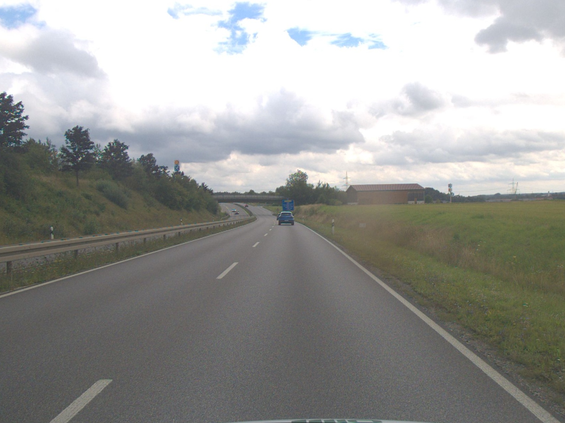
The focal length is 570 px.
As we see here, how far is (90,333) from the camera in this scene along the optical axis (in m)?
7.21

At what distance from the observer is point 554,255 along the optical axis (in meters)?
15.2

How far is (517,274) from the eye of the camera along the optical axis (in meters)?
14.7

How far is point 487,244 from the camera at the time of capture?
1983cm

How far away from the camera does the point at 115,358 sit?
605cm

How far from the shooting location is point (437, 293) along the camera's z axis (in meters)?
10.2

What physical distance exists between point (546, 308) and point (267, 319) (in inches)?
215

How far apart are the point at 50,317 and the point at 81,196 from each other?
61387 millimetres

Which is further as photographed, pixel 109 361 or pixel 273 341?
pixel 273 341

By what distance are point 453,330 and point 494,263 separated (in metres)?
9.98

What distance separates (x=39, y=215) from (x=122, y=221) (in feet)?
67.9

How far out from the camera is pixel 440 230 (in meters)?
26.6

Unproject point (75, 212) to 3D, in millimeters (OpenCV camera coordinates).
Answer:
(-21149, 116, 59206)

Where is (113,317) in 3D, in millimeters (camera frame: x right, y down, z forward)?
(-2412, 1446, 8271)

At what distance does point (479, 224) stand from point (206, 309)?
58.5ft

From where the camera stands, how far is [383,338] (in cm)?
677

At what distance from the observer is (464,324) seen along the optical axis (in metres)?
7.78

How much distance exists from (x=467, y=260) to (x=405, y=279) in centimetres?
652

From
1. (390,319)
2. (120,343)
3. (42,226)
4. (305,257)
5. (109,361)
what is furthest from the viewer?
(42,226)

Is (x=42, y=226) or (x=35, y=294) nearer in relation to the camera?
(x=35, y=294)

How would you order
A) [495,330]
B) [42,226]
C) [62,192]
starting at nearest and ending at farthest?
1. [495,330]
2. [42,226]
3. [62,192]

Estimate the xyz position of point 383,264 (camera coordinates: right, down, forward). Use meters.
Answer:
(2.90, 1.47, 16.24)

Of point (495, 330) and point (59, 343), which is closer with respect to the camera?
point (59, 343)
